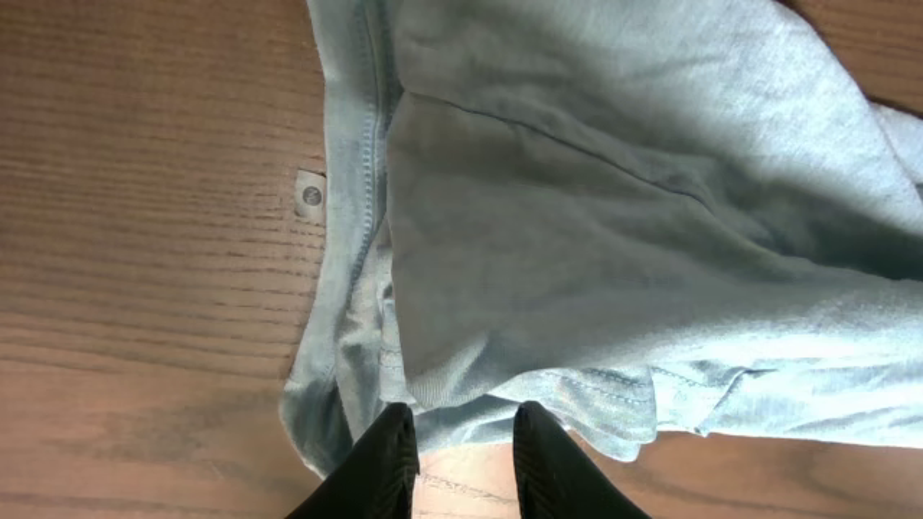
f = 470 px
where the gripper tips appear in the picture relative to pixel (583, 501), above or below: above
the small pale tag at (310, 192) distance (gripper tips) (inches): 3.9
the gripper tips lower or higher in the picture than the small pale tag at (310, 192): lower
